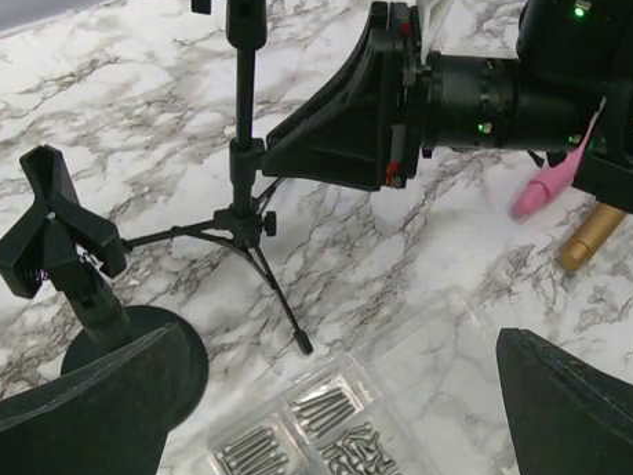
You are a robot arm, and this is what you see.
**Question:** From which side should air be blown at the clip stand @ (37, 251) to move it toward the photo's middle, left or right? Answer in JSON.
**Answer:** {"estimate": "left"}

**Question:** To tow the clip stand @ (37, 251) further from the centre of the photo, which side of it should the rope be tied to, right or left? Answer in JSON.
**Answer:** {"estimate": "left"}

